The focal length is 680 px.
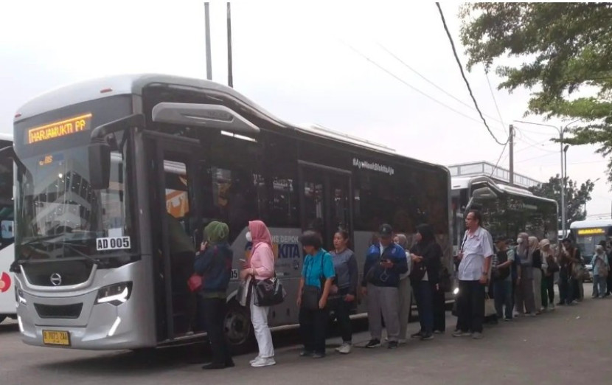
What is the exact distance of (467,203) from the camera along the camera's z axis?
1928cm

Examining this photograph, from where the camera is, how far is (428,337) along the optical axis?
402 inches

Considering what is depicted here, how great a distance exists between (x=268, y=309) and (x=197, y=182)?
180 cm

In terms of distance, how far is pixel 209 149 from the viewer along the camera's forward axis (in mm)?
8789

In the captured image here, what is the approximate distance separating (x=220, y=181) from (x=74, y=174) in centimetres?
187

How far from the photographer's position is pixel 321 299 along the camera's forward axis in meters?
8.61

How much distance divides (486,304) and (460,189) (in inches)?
308

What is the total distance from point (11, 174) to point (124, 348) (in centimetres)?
714

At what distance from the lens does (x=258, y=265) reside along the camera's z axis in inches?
318

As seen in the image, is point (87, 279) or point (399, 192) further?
point (399, 192)

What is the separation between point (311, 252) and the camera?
8766mm

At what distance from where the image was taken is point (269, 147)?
992cm

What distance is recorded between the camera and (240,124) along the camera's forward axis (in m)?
9.05

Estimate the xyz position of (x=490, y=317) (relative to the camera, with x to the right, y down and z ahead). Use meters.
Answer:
(3.33, 2.25, 12.33)

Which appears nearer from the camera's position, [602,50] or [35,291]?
[35,291]

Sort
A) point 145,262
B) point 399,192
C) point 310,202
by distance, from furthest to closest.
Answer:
point 399,192, point 310,202, point 145,262

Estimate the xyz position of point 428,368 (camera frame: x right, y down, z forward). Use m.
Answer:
(1.38, 1.98, 7.71)

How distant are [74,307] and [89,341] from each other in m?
0.46

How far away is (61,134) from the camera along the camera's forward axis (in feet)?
26.7

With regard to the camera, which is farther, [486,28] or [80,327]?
[486,28]

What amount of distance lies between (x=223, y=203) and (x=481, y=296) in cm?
405

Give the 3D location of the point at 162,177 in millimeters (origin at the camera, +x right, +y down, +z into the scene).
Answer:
(-1674, -176, 7977)

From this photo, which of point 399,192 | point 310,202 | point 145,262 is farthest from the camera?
point 399,192
